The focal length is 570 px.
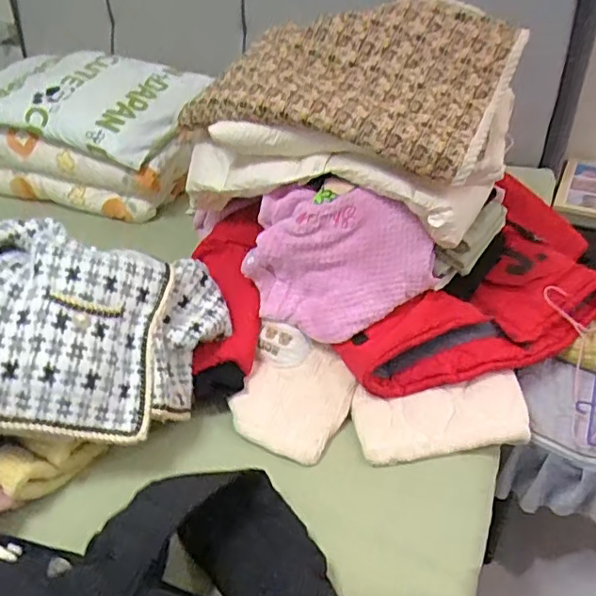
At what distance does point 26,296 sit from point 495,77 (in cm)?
76.6

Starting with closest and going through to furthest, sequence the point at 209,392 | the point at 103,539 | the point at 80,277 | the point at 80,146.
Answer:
the point at 103,539, the point at 80,277, the point at 209,392, the point at 80,146

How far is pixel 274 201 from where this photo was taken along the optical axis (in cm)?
92.0

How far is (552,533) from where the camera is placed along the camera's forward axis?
1132 millimetres

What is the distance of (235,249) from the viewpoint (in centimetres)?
99.5

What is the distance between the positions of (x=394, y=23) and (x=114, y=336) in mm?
634

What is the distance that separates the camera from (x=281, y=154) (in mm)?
909

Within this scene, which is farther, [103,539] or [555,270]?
[555,270]

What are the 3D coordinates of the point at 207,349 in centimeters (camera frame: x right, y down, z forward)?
(-14.5, 8.3, 91.3)

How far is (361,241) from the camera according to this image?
87.6 centimetres

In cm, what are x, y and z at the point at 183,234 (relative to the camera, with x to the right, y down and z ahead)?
(-28.6, -15.7, 141.5)

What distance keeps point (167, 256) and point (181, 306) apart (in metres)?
0.590

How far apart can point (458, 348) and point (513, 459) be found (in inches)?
7.98

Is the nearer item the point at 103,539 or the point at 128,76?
the point at 103,539

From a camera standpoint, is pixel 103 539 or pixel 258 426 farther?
pixel 258 426

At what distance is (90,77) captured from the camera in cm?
141.2

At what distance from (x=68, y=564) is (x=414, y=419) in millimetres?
497

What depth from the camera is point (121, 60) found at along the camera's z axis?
4.897 feet

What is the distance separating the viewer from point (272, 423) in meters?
0.888

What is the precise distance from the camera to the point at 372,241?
876 millimetres

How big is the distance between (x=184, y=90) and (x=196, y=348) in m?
0.725

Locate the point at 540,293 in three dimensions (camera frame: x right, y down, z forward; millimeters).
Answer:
(428, -8, 997)

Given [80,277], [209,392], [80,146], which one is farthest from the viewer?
[80,146]
